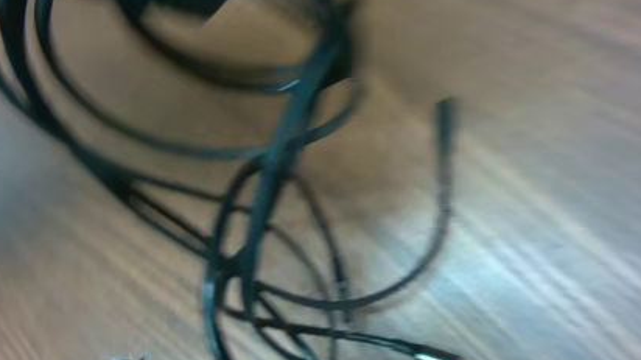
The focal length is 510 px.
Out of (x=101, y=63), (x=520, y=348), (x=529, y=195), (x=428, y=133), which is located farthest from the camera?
(x=101, y=63)

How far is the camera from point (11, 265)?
1.226 ft

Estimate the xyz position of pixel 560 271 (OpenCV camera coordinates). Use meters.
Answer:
(0.129, 0.050, 0.274)

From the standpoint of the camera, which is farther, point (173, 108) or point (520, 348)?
point (173, 108)

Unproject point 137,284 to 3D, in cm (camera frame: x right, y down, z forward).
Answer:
(-12.7, 7.2, 34.0)

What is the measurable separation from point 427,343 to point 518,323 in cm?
5.0

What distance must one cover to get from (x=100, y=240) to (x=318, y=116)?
18.1 cm

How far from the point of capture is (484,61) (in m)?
0.32

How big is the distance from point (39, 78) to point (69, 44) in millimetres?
38

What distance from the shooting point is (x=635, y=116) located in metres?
0.29

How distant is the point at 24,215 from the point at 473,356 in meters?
0.34

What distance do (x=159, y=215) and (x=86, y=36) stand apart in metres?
0.18

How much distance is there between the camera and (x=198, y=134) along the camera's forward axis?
358mm

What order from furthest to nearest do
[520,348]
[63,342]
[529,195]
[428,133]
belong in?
[63,342] → [428,133] → [529,195] → [520,348]

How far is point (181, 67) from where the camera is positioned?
37.8cm

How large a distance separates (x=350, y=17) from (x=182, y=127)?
0.461ft

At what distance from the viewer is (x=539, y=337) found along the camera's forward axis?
268 millimetres

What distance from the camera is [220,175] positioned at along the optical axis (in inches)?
13.57

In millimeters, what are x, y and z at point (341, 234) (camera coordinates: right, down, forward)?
(12, 34, 311)

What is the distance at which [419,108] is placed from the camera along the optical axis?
0.32 meters

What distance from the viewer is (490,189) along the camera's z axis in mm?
295

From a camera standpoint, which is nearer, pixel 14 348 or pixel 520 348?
pixel 520 348

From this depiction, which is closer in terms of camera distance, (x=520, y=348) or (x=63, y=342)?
(x=520, y=348)
